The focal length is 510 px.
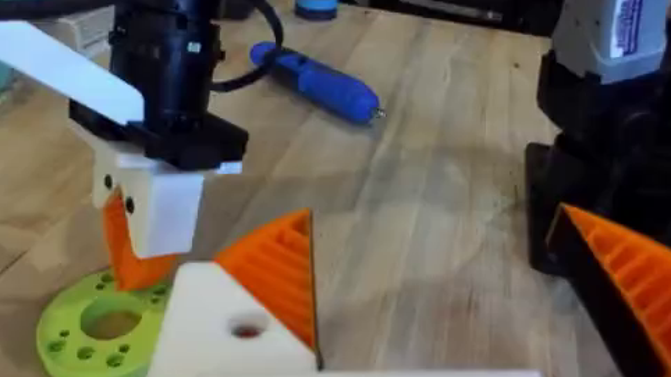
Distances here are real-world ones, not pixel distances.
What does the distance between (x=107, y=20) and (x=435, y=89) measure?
17.89 inches

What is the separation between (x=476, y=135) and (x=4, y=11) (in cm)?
49.6

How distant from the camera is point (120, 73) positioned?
0.895 feet

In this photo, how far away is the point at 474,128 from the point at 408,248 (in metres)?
0.233

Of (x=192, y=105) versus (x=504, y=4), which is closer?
(x=192, y=105)

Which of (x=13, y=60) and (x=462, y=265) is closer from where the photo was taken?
(x=13, y=60)

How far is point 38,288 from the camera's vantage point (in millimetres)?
353

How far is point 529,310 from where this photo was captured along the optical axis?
38.3 centimetres

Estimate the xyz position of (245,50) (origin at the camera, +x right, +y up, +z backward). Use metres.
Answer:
(-0.129, 0.197, -0.725)

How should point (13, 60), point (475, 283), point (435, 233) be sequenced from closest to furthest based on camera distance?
point (13, 60), point (475, 283), point (435, 233)

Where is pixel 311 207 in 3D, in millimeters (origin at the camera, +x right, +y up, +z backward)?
(-22, -18, -455)

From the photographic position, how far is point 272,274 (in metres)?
0.134

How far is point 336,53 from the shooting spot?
744mm

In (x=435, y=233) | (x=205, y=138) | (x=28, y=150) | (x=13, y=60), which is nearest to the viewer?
(x=13, y=60)

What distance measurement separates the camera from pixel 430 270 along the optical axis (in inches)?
16.03

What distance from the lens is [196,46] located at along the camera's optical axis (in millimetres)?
268

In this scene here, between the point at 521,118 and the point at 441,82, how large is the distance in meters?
0.121

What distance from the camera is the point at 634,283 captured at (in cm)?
13.4

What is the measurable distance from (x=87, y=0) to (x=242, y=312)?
5.71 inches

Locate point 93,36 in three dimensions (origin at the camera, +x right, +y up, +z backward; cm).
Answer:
(-32.2, 20.2, -66.7)

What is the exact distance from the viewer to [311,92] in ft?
1.953

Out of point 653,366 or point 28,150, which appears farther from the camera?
point 28,150

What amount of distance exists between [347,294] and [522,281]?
0.469 ft
